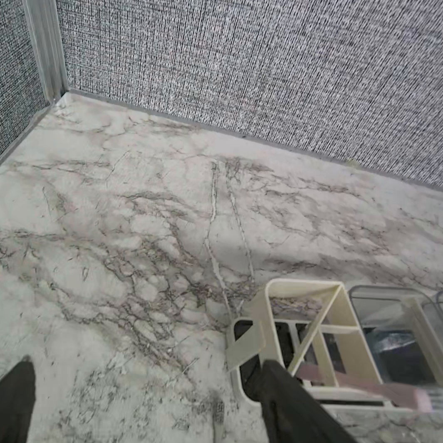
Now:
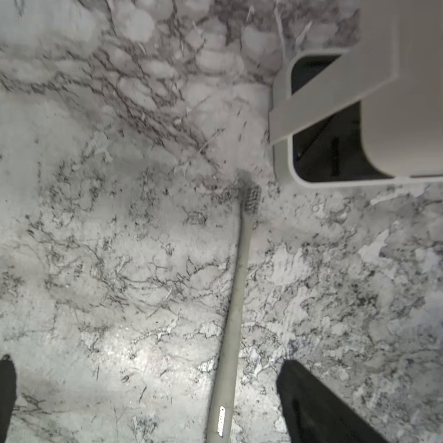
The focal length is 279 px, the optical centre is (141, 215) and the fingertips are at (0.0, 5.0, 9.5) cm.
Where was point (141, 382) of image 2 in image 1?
out of view
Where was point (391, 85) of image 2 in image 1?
[264, 349]
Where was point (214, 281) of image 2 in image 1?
out of view
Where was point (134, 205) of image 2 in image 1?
[138, 410]
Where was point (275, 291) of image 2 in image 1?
out of view
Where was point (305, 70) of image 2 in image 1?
[241, 327]
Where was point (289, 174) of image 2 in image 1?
[241, 395]
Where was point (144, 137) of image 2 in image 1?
[148, 358]
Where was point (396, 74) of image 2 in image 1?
[265, 344]
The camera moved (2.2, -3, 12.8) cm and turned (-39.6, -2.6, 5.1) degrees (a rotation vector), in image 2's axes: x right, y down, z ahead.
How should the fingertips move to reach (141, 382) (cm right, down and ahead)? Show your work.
In image 1: out of view, so can't triangulate
Depth by eye ~ 19.6 cm
Right of the camera ~ -0.1 cm
Down from the camera ~ 10.9 cm
From the fingertips = (right, down, depth) - fingertips = (-0.1, 10.9, 19.6) - (0.0, 5.0, 9.5) = (-0.1, 5.9, 10.1) cm
Would the fingertips close on that exact spot? no
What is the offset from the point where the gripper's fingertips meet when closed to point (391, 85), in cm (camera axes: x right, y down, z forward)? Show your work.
In image 1: (264, 349)
Lens distortion: small
Corrected for the turn = (264, 349) rotated by (39.6, 2.6, -5.1) degrees = (274, 135)
Disparity in x = 274 - 391 = -117 px
Pixels from centre = 274 - 141 = 133 px
Depth = (focal length * move right - pixels from centre * move ahead) / disparity = (279 * 2.2 - 133 * 12.8) / (-117) = (613.8 - 1702.4) / (-117) = -1088.6 / (-117) = 9.3 cm
Right of the camera ~ 8.3 cm
Down from the camera ~ -4.1 cm
From the fingertips = (right, down, depth) - fingertips = (8.3, -4.1, 9.3) - (0.0, 5.0, 9.5) = (8.3, -9.1, -0.2) cm
Would the fingertips close on that exact spot? no
